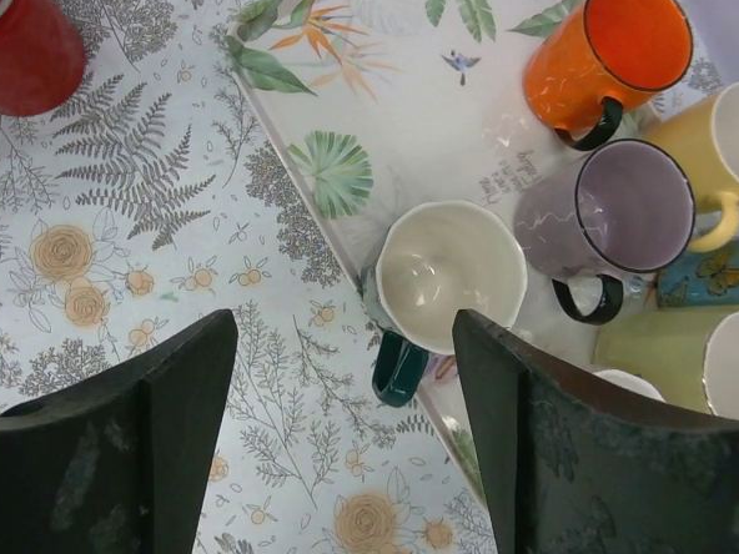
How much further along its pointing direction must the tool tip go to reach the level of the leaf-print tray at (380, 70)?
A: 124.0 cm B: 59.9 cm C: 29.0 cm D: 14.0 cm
C

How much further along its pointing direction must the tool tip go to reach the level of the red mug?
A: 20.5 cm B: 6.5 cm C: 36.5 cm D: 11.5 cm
A

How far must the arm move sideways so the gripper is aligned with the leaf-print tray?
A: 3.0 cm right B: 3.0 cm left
A

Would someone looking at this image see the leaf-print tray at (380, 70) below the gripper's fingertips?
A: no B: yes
A

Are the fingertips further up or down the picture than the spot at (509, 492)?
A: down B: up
B

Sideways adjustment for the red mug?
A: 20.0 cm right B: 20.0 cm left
B

